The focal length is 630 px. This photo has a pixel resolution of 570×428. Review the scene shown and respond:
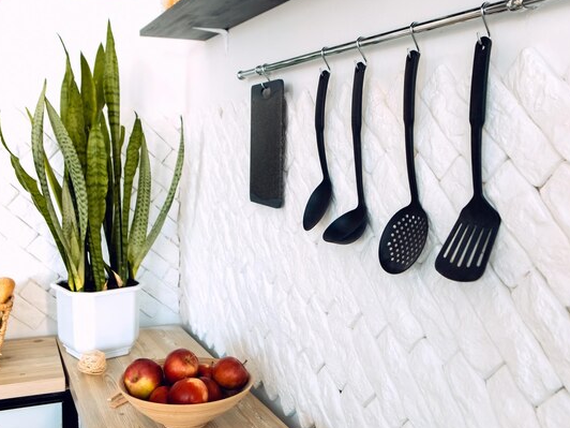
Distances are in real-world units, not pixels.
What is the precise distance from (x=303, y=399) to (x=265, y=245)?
36 cm

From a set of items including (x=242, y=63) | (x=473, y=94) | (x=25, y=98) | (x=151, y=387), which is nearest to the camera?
(x=473, y=94)

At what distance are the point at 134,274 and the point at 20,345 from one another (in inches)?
14.8

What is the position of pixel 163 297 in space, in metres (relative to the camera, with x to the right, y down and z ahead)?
(-0.39, 0.27, 2.05)

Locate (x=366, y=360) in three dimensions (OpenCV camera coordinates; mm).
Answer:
(138, 246, 1048)

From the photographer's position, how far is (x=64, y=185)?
1.59 metres

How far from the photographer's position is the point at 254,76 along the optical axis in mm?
1451

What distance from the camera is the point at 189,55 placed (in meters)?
1.97

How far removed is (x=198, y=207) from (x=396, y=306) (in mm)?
1003

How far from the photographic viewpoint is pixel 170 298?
6.74 ft

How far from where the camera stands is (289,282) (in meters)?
1.32

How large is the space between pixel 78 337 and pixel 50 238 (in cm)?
38

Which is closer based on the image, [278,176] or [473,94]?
[473,94]

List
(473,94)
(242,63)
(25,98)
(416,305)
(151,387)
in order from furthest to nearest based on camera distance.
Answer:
1. (25,98)
2. (242,63)
3. (151,387)
4. (416,305)
5. (473,94)

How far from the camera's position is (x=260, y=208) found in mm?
1453

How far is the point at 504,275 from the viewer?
29.7 inches

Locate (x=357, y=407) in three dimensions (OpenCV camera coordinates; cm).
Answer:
(12, 33, 108)

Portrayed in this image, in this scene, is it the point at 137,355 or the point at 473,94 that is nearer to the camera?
the point at 473,94

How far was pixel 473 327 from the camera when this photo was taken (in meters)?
0.81

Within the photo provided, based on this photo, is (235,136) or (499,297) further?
(235,136)

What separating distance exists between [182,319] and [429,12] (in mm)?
1430

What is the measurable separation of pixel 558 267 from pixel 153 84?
1.55m

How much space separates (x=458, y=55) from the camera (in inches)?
32.5
